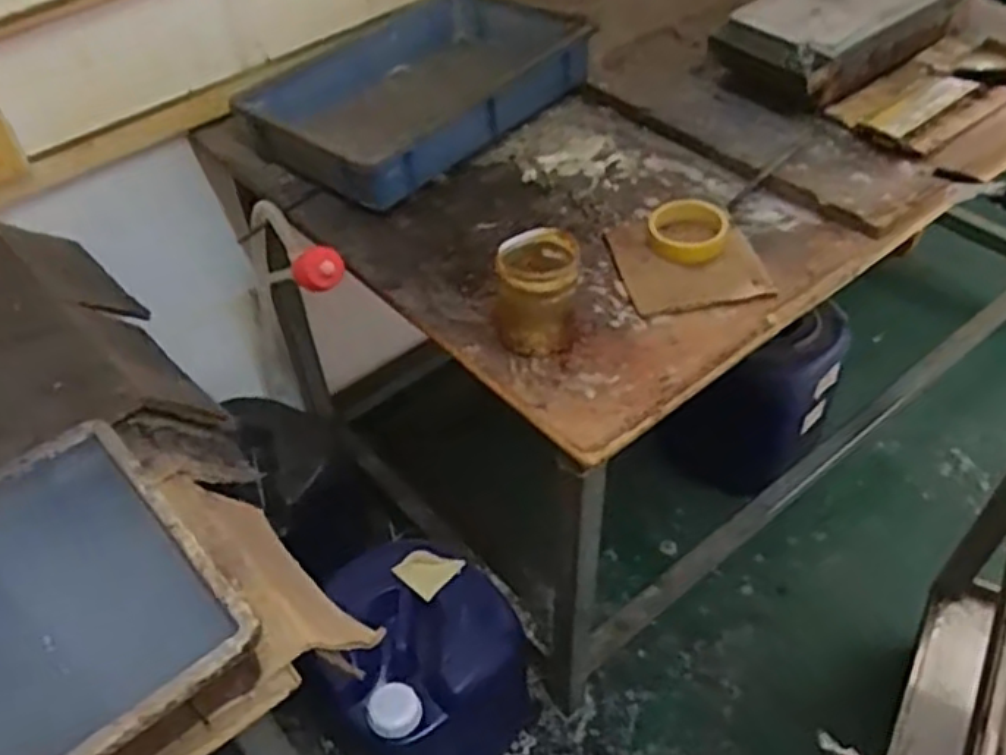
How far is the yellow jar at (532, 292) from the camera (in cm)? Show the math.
Opposite edges: (538, 228), (537, 357)
Real span ≈ 13.6 cm
Span in the image = √((538 - 537)² + (357 - 228)²) = 129 px
Focal length ≈ 850 px
Distance = focal length × real span / span in the image = 850 × 13.6 / 129 = 89.6 cm
